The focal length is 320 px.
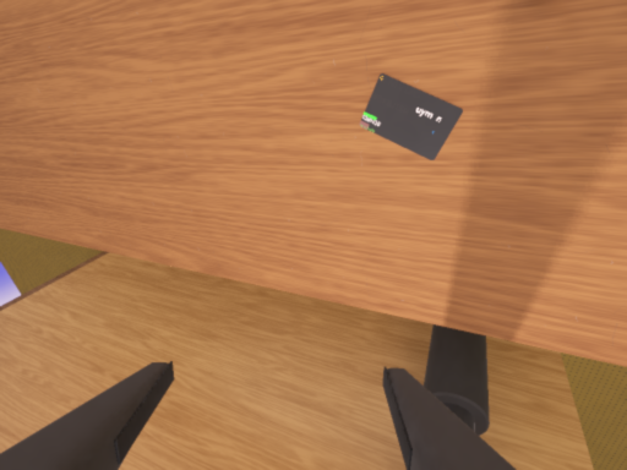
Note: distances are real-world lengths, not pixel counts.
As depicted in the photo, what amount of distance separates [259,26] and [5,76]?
0.52m

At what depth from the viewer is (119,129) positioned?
1.603 feet

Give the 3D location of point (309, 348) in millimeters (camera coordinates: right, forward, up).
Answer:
(-10, 723, -258)

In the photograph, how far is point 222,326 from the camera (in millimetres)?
809

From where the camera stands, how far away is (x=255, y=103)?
37.6 centimetres

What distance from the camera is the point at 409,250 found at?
1.249ft

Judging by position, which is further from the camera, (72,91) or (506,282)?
(72,91)

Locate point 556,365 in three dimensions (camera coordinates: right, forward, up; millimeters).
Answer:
(485, 634, -260)

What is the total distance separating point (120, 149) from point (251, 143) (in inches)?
10.02

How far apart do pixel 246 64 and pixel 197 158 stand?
15.4cm

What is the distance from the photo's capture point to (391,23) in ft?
0.94

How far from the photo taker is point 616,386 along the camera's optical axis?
4.316 ft

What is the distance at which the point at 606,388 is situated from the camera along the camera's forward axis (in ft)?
4.39

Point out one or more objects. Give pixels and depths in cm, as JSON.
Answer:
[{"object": "card", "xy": [409, 116], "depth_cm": 31.3}]

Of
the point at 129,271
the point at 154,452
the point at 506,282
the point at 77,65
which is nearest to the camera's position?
the point at 506,282

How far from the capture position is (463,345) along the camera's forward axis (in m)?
0.50

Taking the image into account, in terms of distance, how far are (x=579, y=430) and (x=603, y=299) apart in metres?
0.36

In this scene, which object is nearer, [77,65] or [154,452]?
[77,65]
